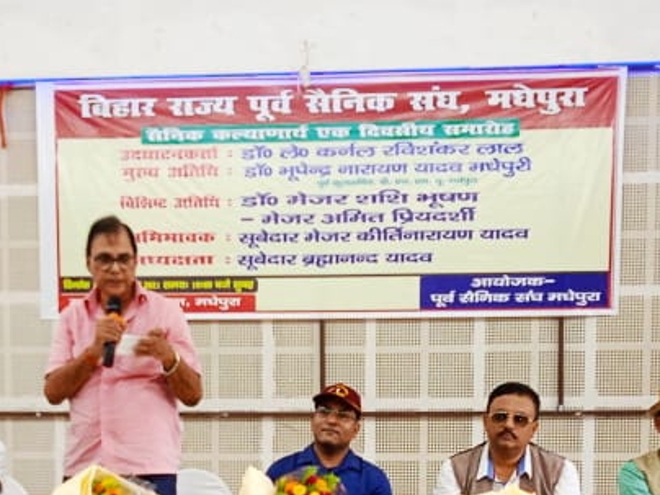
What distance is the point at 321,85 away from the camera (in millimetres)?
4119

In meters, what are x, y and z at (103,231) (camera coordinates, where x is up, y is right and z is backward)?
(0.06, -0.76, -2.79)

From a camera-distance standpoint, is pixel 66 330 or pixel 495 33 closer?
pixel 66 330

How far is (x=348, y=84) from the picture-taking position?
412 cm

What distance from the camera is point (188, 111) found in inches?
161

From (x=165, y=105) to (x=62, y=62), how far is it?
0.56m

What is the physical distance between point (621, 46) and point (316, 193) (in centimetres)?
157

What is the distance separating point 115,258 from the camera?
9.09 feet

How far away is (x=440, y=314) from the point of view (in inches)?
162

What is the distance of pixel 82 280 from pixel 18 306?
1.17 ft

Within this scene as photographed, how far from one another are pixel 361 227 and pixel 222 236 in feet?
2.21

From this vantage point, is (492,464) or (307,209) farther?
(307,209)

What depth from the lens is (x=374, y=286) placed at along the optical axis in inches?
162

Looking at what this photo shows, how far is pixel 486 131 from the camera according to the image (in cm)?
413

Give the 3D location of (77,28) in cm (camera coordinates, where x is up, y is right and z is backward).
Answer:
(108, -125, -412)

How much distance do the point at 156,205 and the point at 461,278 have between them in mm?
1519

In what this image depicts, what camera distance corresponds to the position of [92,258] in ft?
9.17

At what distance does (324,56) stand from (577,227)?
1.45m

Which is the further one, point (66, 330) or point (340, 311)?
point (340, 311)

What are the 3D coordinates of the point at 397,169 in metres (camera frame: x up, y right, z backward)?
(0.37, 0.31, -4.12)

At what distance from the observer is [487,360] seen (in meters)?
4.14
